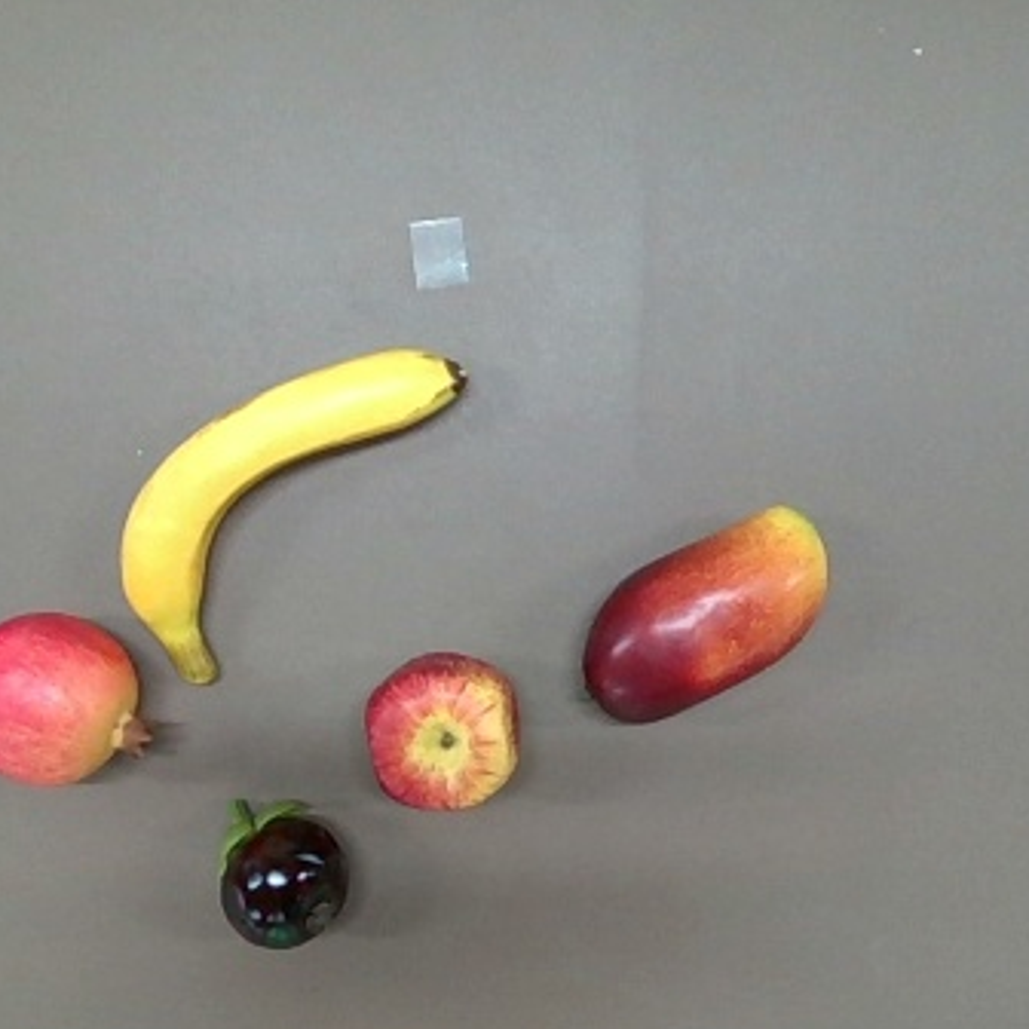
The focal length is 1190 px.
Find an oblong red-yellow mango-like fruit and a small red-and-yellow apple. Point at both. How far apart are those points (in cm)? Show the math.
Oblong red-yellow mango-like fruit: at (724, 604), depth ≈ 50.1 cm
Small red-and-yellow apple: at (439, 718), depth ≈ 50.5 cm
Gap in the image plane ≈ 12.9 cm
Depth gap = 50.5 − 50.1 = 0.4 cm
Straight-line distance = √(gap in the image plane² + depth gap²) = √(12.9² + 0.4²) = 12.9 cm
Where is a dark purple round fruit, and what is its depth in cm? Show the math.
Position in the image: (283, 886)
Edge pixels: (284, 803), (284, 947)
Size in pixels = 947 − 803 = 144 px
Real size ≈ 6.6 cm
Depth = focal length × real size ÷ size in pixels = 1190 × 6.6 ÷ 144 = 54.5 cm
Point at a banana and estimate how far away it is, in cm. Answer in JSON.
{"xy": [356, 399], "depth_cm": 51.9}
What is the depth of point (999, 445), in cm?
54.2
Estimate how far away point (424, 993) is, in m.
0.589
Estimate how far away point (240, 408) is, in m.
0.530
